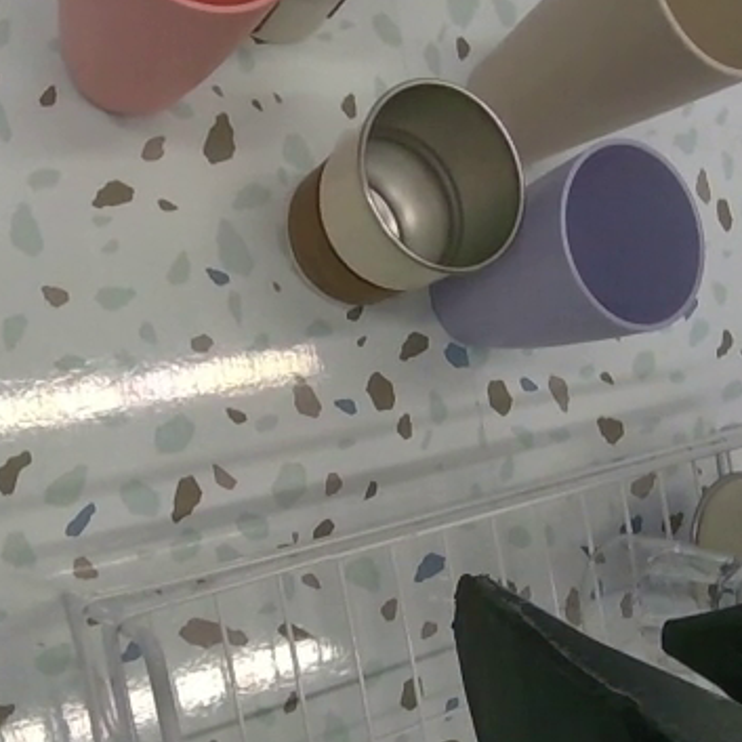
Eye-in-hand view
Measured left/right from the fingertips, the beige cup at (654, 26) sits 0.163 metres to the right.
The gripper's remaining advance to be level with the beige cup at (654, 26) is 0.251 metres.
